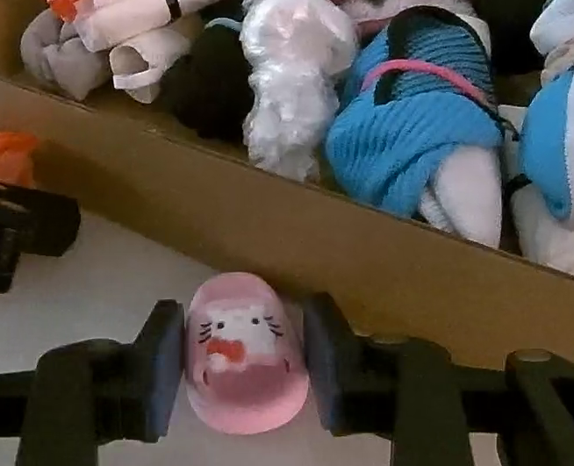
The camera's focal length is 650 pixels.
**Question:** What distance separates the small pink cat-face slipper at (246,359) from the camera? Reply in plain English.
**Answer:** The z-distance from the camera to the small pink cat-face slipper at (246,359) is 13.2 cm.

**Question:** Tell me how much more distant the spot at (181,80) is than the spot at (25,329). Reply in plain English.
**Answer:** Along the depth axis, the spot at (181,80) lies beyond the spot at (25,329) by 4.3 cm.

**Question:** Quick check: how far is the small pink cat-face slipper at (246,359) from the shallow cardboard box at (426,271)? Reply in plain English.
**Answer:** A string stretched from the small pink cat-face slipper at (246,359) to the shallow cardboard box at (426,271) would measure 4.5 cm.

